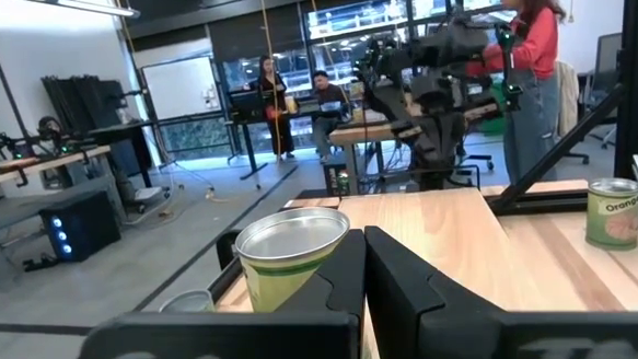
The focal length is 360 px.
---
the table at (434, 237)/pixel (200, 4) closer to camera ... the table at (434, 237)
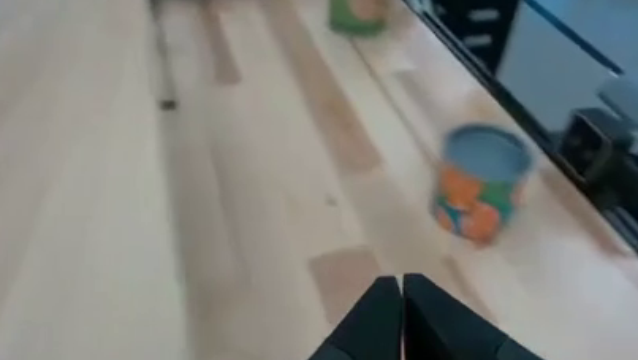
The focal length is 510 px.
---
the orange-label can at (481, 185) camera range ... 0.33 m
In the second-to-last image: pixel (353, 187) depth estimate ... 2.28 m
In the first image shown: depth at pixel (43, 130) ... 3.50 m
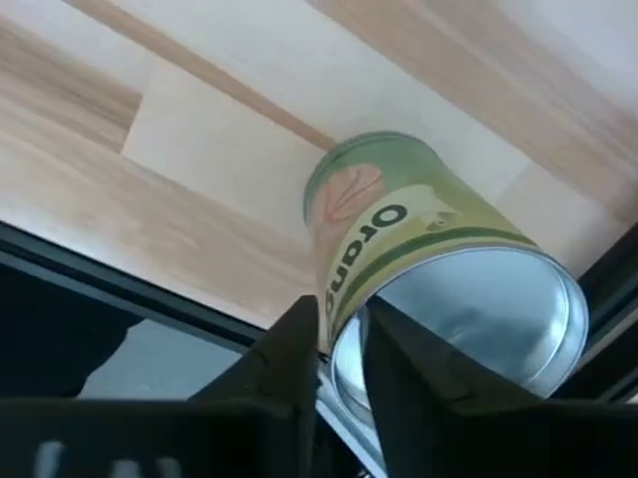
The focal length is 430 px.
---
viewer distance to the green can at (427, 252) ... 0.10 m
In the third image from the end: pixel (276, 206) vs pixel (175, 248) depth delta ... 0.61 m
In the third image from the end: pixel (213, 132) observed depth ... 5.26 m
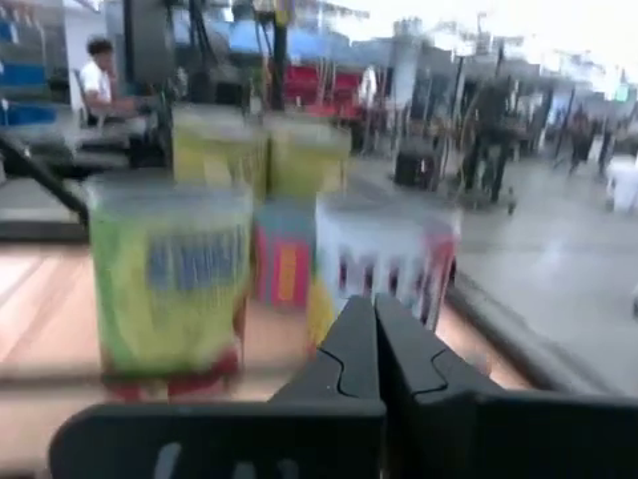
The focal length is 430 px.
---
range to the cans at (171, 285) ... 0.19 m
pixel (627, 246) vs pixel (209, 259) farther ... pixel (627, 246)
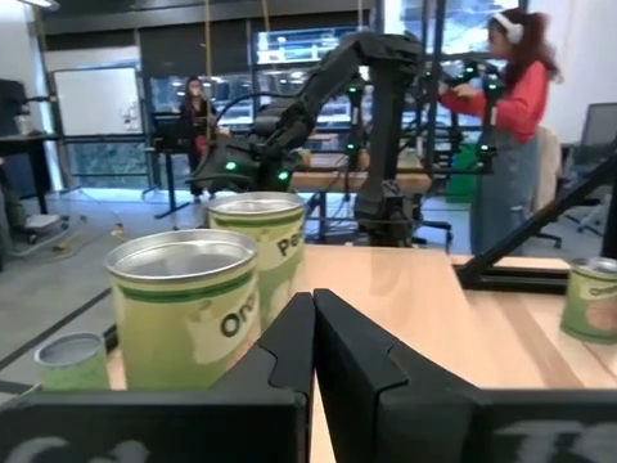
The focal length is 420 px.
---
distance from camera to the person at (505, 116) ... 1.99 m
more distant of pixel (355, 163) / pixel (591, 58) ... pixel (591, 58)
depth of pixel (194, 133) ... 4.25 m
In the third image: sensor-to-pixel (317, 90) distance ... 0.18 m
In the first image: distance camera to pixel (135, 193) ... 3.91 m
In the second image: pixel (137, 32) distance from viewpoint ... 0.26 m
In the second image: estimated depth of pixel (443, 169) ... 0.35 m
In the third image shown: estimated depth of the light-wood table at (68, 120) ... 0.18 m
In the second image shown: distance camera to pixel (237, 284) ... 0.33 m
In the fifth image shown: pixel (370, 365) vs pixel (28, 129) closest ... pixel (370, 365)
